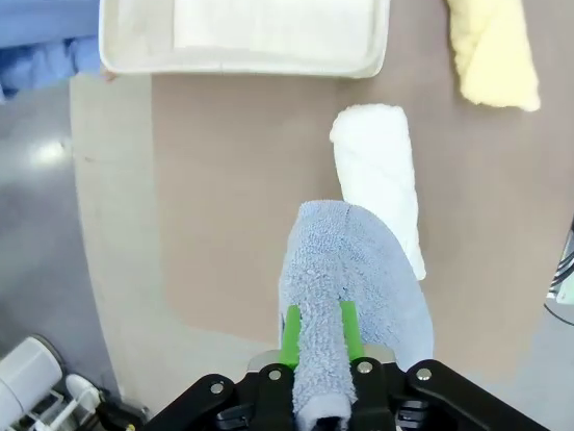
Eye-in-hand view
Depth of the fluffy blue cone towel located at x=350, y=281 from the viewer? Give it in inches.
6.4 inches
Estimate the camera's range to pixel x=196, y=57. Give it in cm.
37.6 centimetres
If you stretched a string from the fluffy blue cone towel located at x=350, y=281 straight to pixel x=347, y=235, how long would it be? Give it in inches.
1.4 inches
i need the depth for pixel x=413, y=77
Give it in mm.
406 millimetres
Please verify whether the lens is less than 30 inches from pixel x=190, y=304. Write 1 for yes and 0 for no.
1
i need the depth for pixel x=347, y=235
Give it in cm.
19.1 centimetres
